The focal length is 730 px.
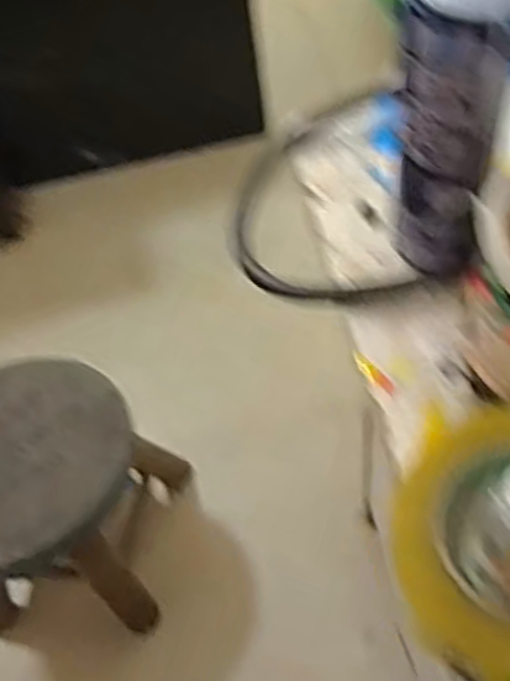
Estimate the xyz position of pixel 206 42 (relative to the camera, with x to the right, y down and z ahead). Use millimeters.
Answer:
(-94, -618, 1496)

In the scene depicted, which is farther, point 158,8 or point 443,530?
point 158,8

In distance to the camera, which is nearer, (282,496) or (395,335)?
(395,335)

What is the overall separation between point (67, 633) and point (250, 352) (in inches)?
19.89

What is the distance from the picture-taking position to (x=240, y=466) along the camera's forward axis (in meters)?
1.349

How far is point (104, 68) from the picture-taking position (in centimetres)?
149.4

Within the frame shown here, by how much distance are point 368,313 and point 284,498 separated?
0.892 metres

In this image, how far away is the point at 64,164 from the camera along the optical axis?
1.586 metres

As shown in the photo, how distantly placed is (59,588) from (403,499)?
92.3cm

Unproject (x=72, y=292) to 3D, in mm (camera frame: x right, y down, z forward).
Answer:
(-362, -110, 1603)

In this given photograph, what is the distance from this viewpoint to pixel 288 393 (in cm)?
133.4

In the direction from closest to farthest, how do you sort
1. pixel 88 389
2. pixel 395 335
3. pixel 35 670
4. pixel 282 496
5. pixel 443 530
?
1. pixel 443 530
2. pixel 395 335
3. pixel 88 389
4. pixel 35 670
5. pixel 282 496

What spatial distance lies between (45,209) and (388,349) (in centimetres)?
127.2

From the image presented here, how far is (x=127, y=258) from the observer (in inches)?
63.56

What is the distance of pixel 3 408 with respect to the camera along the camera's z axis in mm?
990

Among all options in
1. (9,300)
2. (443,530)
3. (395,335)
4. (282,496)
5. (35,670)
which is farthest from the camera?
(9,300)

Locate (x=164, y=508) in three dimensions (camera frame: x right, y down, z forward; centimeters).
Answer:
(-12.2, 24.2, 116.7)

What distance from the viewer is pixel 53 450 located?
37.71 inches

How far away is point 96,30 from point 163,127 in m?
0.232

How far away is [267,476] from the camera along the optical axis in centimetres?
133.7

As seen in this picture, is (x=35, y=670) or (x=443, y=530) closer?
(x=443, y=530)

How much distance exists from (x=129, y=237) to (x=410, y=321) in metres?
1.226

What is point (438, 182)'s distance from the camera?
401mm
